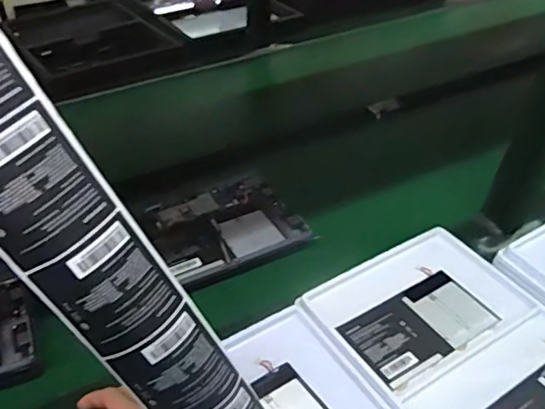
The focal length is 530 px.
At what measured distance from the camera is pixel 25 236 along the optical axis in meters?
0.307

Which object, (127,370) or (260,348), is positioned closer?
(127,370)

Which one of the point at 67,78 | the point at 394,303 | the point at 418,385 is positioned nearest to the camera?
the point at 418,385

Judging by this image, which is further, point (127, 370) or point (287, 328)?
point (287, 328)

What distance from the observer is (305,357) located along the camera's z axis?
0.558m

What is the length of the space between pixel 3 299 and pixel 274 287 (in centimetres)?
34.2

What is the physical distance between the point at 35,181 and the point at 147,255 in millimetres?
88

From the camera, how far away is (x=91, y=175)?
1.065ft

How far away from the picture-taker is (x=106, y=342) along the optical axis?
0.345 metres

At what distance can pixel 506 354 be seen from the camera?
583 millimetres

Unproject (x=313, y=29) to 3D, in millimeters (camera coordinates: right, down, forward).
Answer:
(89, -398, 1266)

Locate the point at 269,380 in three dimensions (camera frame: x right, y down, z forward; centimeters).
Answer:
(-0.5, 18.2, 53.1)

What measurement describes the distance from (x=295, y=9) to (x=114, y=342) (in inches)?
40.44

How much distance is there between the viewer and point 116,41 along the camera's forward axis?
1.222m

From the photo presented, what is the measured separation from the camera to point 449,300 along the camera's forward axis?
2.085ft

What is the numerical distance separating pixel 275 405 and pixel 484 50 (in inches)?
42.96

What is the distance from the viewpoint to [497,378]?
560 millimetres

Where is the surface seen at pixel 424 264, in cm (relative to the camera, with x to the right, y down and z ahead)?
(18.8, 7.7, 67.3)

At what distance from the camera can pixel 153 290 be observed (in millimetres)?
349

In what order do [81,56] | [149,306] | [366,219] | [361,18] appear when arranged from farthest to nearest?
[361,18], [81,56], [366,219], [149,306]

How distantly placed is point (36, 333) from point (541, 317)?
0.580 metres

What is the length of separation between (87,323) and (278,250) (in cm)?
38.1

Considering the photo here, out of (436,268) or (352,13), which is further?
(352,13)
